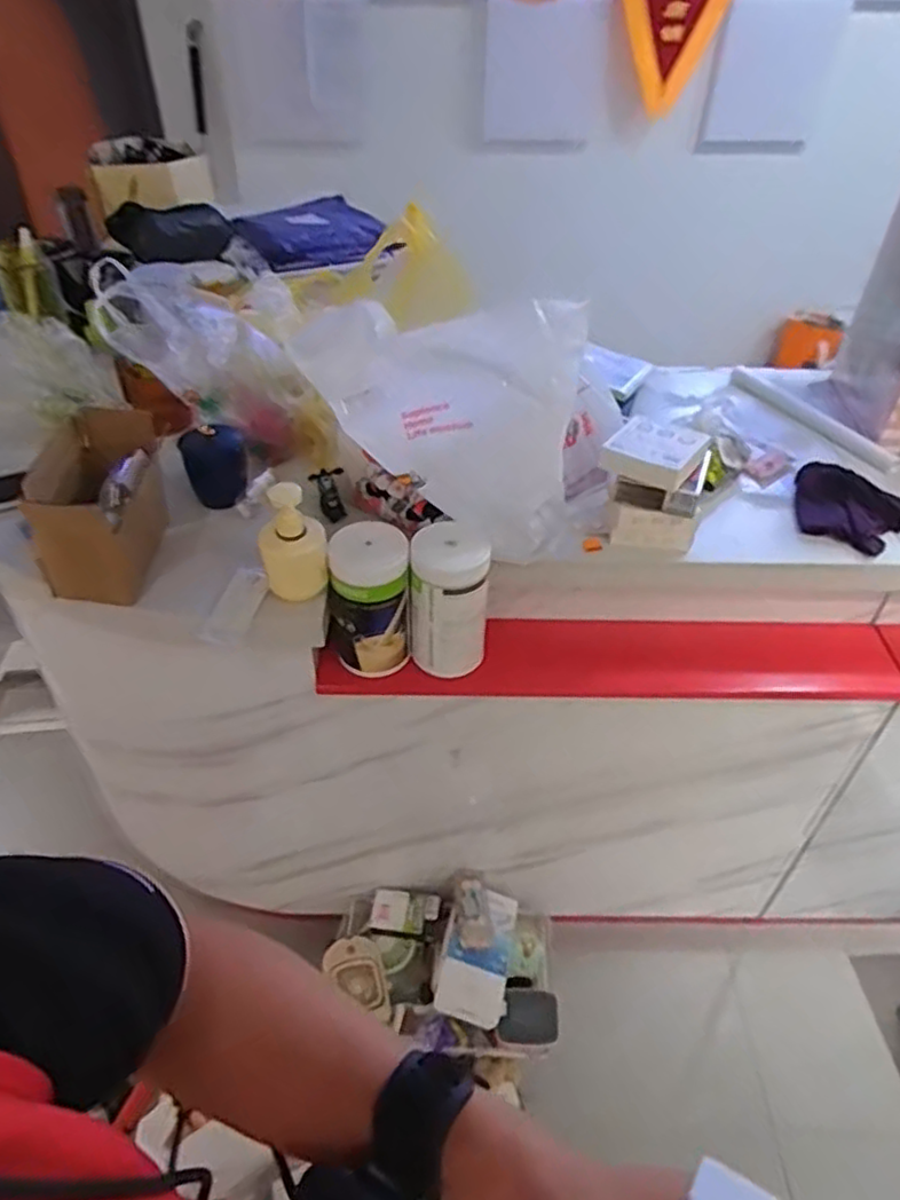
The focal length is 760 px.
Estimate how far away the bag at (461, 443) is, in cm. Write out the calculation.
Endpoints: (289, 350), (585, 350)
Physical size ≈ 33.8 cm
Apparent size = 585 - 289 = 296 px
Distance from the camera = focal length × physical size / apparent size = 760 × 33.8 / 296 = 86.8 cm
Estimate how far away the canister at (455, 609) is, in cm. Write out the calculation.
Endpoints: (450, 521), (450, 679)
Physical size ≈ 19.4 cm
Apparent size = 679 - 521 = 158 px
Distance from the camera = focal length × physical size / apparent size = 760 × 19.4 / 158 = 93.3 cm
